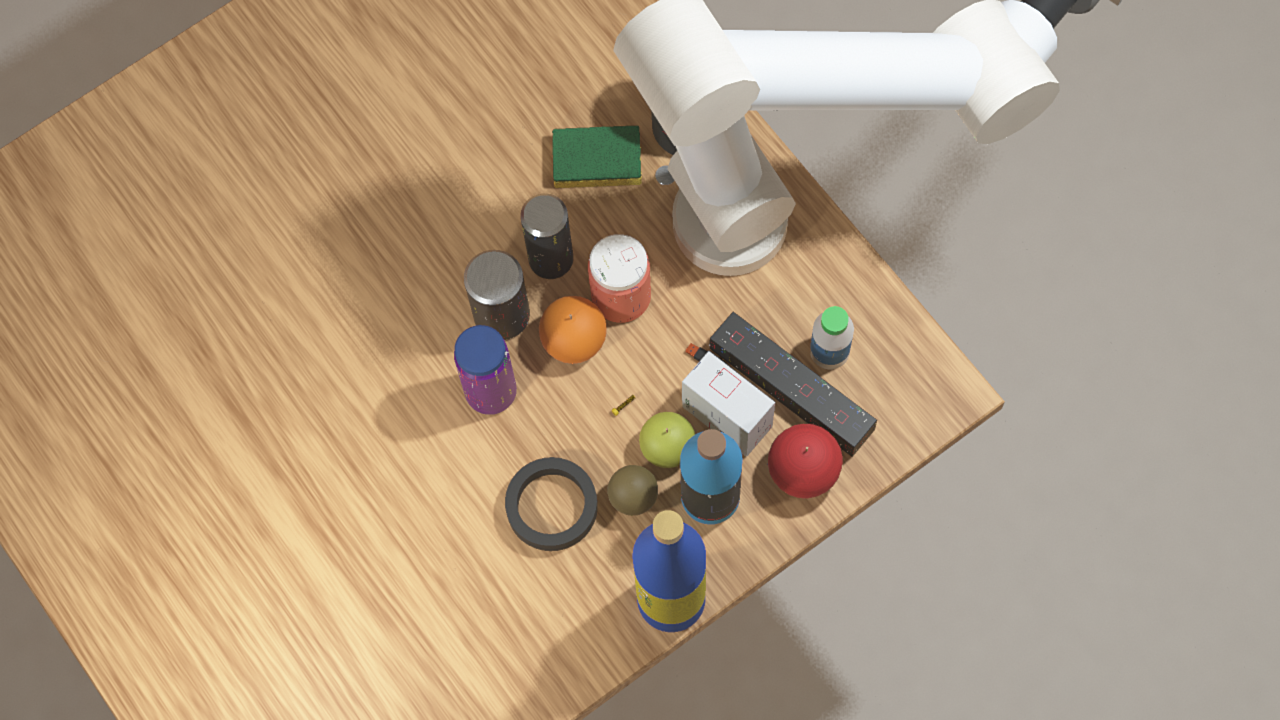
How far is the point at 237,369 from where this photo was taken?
100.41 inches

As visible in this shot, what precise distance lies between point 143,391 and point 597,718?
1050 mm

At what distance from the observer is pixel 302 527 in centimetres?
248.3

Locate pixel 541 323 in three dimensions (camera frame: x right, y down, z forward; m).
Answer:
(-0.112, -0.042, 2.505)

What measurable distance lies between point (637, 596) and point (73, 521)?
2.136 ft

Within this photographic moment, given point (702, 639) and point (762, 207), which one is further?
point (702, 639)

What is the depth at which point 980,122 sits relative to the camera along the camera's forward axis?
7.445 ft

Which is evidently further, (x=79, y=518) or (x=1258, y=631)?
(x=1258, y=631)

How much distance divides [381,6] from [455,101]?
0.162 metres

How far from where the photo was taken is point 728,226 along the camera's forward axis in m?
2.442

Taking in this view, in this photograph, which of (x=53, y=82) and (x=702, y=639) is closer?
(x=702, y=639)

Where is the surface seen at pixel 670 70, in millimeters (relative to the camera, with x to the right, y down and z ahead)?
(29, -279, 2123)

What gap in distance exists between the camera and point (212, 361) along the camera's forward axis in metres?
2.555

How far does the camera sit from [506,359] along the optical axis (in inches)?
95.02

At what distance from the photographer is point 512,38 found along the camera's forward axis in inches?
105.89

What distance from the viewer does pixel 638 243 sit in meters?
2.472

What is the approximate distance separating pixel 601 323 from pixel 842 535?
1.017 m
